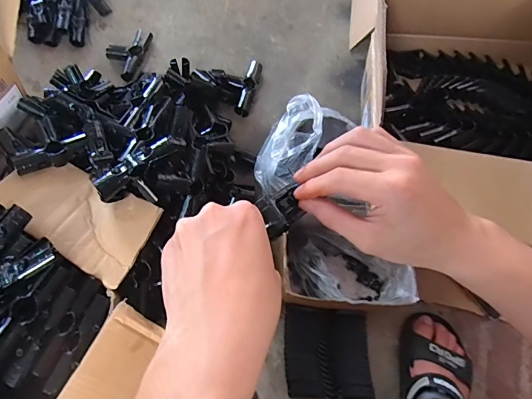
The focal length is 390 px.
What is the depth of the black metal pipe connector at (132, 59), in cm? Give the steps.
Opposite edges: (111, 60), (150, 32)
Real size ≈ 11.2 cm
Size in the image = √((150 - 111)² + (60 - 32)²) = 48 px
Depth = focal length × real size / size in the image = 390 × 11.2 / 48 = 91.0 cm
